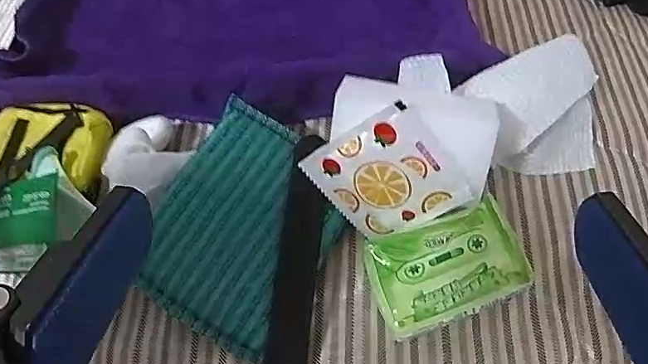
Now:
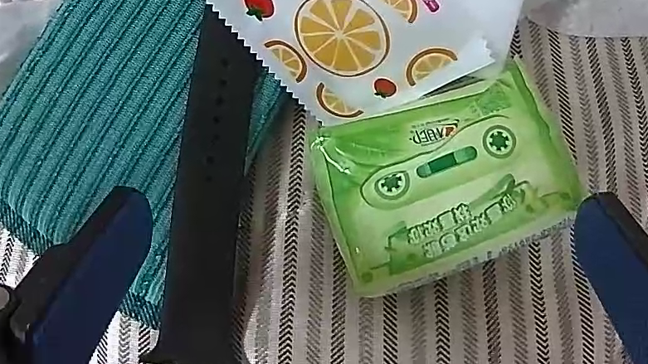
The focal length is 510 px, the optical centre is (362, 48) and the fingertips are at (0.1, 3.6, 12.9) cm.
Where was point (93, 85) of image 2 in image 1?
[220, 210]
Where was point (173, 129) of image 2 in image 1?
[273, 240]
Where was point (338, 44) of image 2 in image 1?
[380, 190]
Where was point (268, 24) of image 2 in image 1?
[336, 179]
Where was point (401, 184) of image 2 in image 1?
[420, 270]
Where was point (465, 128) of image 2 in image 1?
[456, 237]
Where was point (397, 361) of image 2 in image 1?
out of view
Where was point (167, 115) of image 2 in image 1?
[270, 231]
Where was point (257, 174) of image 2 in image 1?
[326, 269]
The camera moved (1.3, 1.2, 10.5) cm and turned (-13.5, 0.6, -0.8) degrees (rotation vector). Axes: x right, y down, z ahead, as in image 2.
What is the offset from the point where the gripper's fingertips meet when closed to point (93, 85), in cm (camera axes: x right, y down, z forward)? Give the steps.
Match in image 1: (220, 210)
Lens distortion: too large to triangulate
Estimated depth ≈ 15.2 cm
Right of the camera ≈ -8.9 cm
Down from the camera ≈ 1.2 cm
From the fingertips = (right, down, depth) − fingertips = (-8.9, 1.2, 15.2) − (0.1, 3.6, 12.9) = (-9.0, -2.4, 2.3) cm
Would closing now pinch that exact spot? no
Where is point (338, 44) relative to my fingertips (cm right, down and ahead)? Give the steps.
Match in image 1: (380, 190)
Lens distortion: small
With the camera's turn undone = (380, 190) rotated by (13.5, -0.6, 0.8) degrees = (373, 67)
Disparity in x = 373 − 338 = 35 px
Pixels from centre = 373 − 362 = 11 px
Depth = (focal length × move right − pixels from centre × move ahead) / disparity = (510 × 1.3 − 11 × 10.5) / 35 = (663 − 115.5) / 35 = 547.5 / 35 = 15.6 cm
Right of the camera = (x − centre x) × depth / focal length = (338 − 362) × 15.6 / 510 = -0.7 cm
Down from the camera = (y − centre y) × depth / focal length = (44 − 48) × 15.6 / 510 = -0.1 cm
From the fingertips = (right, down, depth) − fingertips = (-0.7, -0.1, 15.6) − (0.1, 3.6, 12.9) = (-0.8, -3.7, 2.7) cm
Would closing now pinch that exact spot? no
